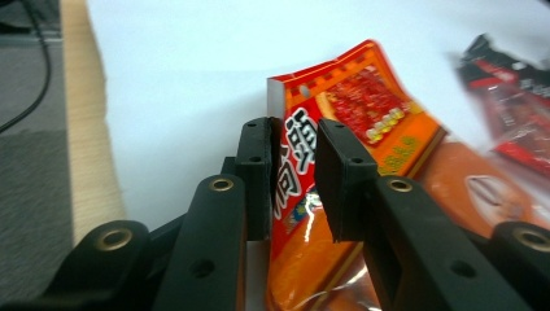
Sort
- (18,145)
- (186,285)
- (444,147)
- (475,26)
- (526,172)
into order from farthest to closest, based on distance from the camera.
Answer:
1. (18,145)
2. (475,26)
3. (526,172)
4. (444,147)
5. (186,285)

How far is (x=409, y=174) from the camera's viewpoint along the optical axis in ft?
0.483

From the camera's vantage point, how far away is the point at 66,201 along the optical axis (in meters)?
0.776

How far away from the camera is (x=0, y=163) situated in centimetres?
78.0

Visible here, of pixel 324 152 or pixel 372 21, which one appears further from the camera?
pixel 372 21

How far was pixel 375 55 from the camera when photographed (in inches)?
8.14

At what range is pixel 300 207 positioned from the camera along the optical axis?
4.30 inches

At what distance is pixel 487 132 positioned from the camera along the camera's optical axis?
221 mm

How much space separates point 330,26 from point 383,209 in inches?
8.40

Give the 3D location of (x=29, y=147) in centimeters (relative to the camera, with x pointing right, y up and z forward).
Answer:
(-72.6, 2.6, 82.4)

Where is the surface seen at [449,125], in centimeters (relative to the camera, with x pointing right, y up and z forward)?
(13.2, 2.3, 21.2)

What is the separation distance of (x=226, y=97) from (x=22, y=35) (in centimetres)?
129.2

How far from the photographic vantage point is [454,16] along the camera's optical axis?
1.166ft

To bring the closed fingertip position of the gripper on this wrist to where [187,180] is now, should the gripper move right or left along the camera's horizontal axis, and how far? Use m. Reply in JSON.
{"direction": "left", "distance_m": 0.043}

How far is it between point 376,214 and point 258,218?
0.111 feet

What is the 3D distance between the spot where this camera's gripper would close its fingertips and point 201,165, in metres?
0.044

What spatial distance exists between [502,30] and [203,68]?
1.412ft

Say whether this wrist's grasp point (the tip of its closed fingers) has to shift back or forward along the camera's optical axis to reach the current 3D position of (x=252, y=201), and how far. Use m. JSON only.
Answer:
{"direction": "back", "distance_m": 0.024}

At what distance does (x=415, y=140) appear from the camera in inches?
6.63

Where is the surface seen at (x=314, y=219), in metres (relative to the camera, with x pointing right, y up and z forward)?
(0.016, -0.026, 0.114)

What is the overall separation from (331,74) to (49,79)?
1.151 metres

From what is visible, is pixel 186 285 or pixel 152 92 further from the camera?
pixel 152 92

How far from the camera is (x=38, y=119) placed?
0.875 metres

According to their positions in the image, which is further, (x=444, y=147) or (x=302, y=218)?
(x=444, y=147)

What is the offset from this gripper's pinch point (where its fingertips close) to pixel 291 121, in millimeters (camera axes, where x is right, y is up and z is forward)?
(3, 11, 21)

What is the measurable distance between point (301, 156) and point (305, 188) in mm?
16

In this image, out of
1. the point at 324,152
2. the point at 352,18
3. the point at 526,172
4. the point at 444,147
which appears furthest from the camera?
the point at 352,18
